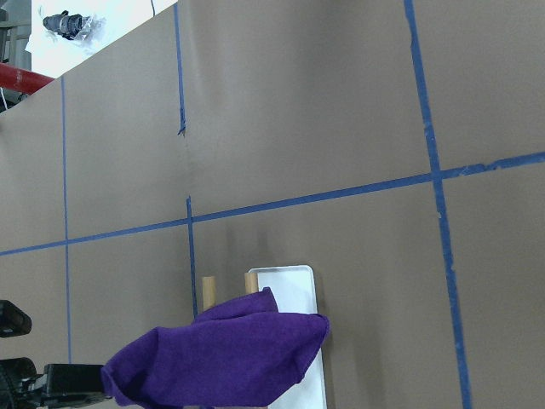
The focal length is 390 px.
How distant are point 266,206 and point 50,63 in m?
0.989

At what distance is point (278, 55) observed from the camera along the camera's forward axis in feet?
1.922

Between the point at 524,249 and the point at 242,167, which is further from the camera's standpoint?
the point at 242,167

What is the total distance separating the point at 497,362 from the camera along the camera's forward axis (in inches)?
15.90

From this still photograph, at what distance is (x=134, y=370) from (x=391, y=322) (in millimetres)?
291

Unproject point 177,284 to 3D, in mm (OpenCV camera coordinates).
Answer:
(-167, 141, 687)

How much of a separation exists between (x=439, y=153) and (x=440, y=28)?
0.479 ft

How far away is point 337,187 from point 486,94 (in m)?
0.199

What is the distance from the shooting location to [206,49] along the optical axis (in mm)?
675

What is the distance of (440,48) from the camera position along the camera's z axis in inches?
17.86

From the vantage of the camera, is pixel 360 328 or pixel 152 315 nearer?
pixel 360 328

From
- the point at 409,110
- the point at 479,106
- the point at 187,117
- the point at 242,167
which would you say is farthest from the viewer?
the point at 187,117

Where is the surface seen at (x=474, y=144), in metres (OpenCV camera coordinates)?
(0.219, -0.064, 0.428)

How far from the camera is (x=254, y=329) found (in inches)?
16.90

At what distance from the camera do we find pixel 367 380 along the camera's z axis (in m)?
0.482

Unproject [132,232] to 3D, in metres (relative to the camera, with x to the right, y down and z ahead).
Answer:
(-0.275, 0.056, 0.768)

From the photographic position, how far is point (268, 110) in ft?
1.944

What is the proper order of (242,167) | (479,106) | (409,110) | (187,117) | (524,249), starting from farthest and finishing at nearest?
(187,117) → (242,167) → (409,110) → (479,106) → (524,249)

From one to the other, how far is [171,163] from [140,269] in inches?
8.35

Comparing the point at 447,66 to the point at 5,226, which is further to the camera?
the point at 5,226

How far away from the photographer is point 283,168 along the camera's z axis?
0.571 metres

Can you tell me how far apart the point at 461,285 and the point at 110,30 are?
0.997m

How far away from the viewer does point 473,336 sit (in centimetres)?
41.8
